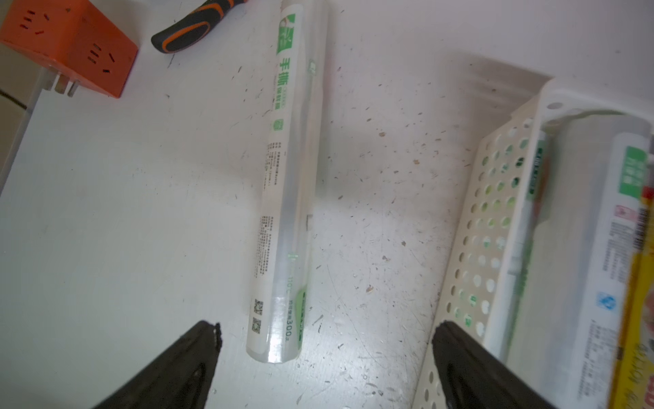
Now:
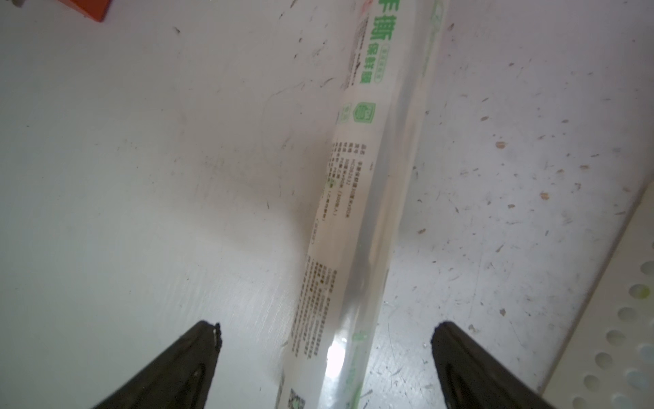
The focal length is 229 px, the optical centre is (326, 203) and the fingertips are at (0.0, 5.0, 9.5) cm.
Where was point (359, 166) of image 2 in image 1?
[279, 154]
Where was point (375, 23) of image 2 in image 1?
[279, 76]
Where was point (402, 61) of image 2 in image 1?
[294, 94]
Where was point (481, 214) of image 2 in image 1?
[377, 180]
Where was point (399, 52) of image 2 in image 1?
[291, 90]
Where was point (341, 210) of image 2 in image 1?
[272, 181]
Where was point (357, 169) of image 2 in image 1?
[278, 156]
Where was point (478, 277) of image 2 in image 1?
[382, 222]
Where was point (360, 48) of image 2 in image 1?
[274, 91]
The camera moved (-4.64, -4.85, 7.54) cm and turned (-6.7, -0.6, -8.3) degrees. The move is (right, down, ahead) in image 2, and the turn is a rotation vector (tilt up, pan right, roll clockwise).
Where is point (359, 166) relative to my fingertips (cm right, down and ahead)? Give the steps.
Same point in image 1: (279, 154)
Lens distortion: small
Corrected for the turn = (279, 154) rotated by (6.7, 0.6, 8.3) degrees = (290, 119)
Parallax in x = 290 − 359 = -69 px
Pixels from centre = 290 − 326 = -36 px
Depth = (focal length × move right − pixels from centre × move ahead) / parallax = (229 × (-4.64) − (-36) × 7.54) / (-69) = (-1062.56 − (-271.44)) / (-69) = -791.12 / (-69) = 11.5 cm
Right of the camera ≈ 1.7 cm
Down from the camera ≈ -1.7 cm
Offset = (right, down, depth) − fingertips = (1.7, -1.7, 11.5) − (0.0, 5.0, 9.5) = (1.7, -6.7, 2.0) cm
If I closed now, would that point be between the fingertips? no
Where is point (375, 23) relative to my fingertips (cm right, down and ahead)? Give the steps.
Same point in image 1: (279, 76)
Lens distortion: small
Corrected for the turn = (279, 76) rotated by (6.7, 0.6, 8.3) degrees = (300, 33)
Parallax in x = 300 − 375 = -75 px
Pixels from centre = 300 − 326 = -26 px
Depth = (focal length × move right − pixels from centre × move ahead) / parallax = (229 × (-4.64) − (-26) × 7.54) / (-75) = (-1062.56 − (-196.04)) / (-75) = -866.52 / (-75) = 11.6 cm
Right of the camera ≈ 2.5 cm
Down from the camera ≈ -8.6 cm
Offset = (right, down, depth) − fingertips = (2.5, -8.6, 11.6) − (0.0, 5.0, 9.5) = (2.5, -13.6, 2.1) cm
If I closed now, would that point be between the fingertips? no
